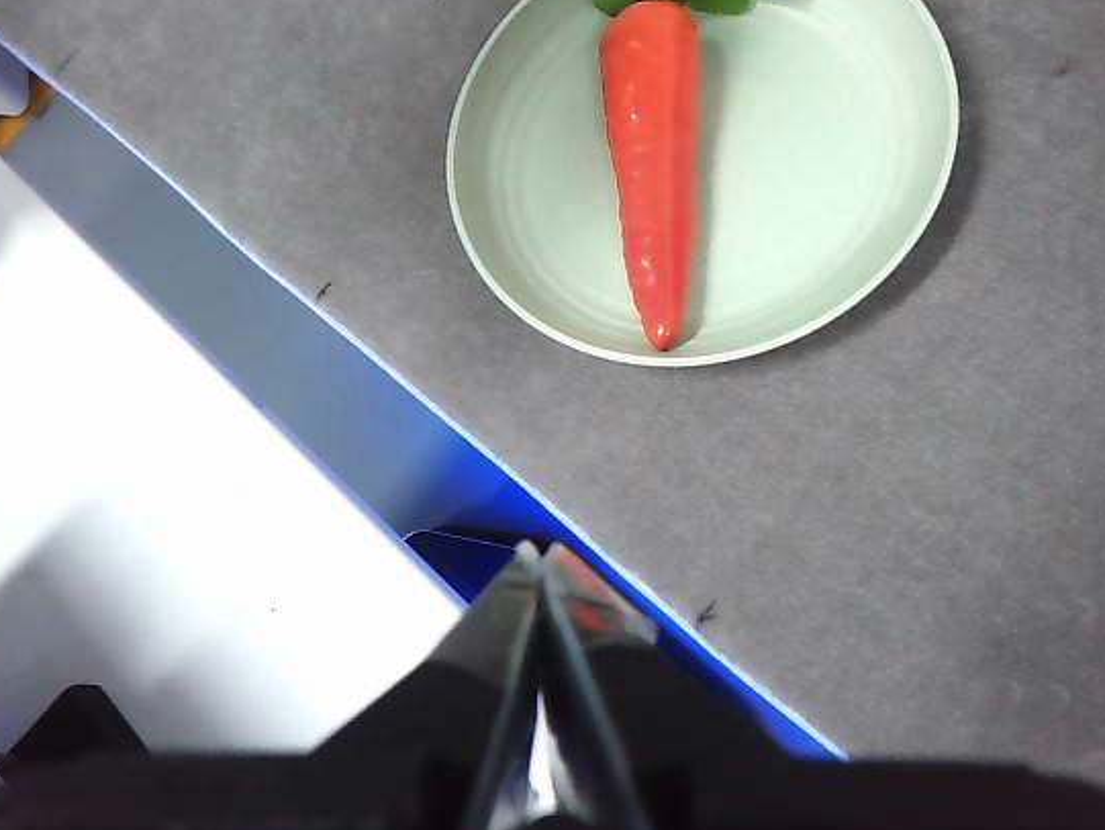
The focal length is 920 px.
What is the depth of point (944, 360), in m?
0.340
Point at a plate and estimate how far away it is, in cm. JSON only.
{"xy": [813, 137], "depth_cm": 37.4}
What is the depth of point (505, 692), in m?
0.092
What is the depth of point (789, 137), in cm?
37.7
